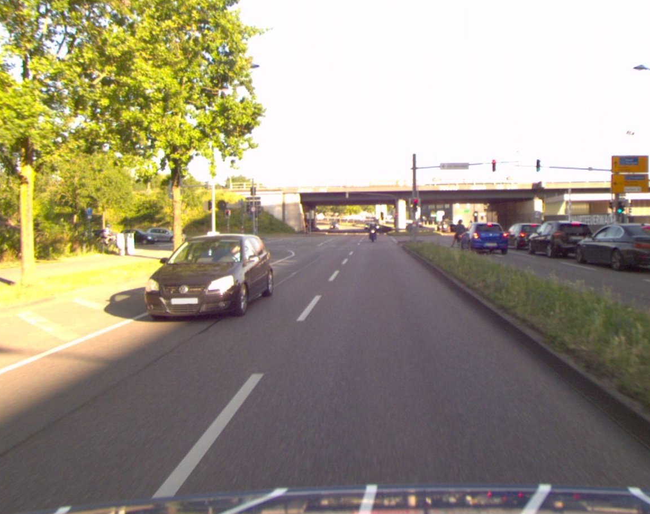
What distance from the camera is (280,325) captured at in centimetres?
896

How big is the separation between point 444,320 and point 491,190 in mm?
70435

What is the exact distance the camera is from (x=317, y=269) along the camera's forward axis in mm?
18988

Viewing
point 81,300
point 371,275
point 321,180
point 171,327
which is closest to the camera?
point 171,327

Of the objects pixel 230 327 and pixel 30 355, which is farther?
pixel 230 327

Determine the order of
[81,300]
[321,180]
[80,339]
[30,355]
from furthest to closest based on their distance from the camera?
[321,180]
[81,300]
[80,339]
[30,355]

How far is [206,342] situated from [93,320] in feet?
11.6

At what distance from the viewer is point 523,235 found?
86.4 ft

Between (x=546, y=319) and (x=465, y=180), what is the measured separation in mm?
69220

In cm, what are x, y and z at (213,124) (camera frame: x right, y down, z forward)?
(-419, -524, 2035)

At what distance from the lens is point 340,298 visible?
11591 mm

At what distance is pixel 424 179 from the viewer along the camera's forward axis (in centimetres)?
7416

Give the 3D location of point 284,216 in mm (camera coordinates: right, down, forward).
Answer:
(-5601, -6352, 79527)

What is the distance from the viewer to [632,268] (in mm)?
14448

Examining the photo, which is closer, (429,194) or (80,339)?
(80,339)

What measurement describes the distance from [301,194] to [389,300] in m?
68.9

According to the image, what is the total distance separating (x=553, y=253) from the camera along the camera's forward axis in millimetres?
20247

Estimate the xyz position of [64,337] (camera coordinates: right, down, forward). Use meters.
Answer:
(-4.13, 1.27, 8.84)

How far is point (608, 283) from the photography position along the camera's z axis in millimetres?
12534

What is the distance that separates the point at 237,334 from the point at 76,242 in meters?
22.2

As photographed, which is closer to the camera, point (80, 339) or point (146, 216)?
point (80, 339)

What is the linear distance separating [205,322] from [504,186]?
230 feet

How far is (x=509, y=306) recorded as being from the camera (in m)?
8.04
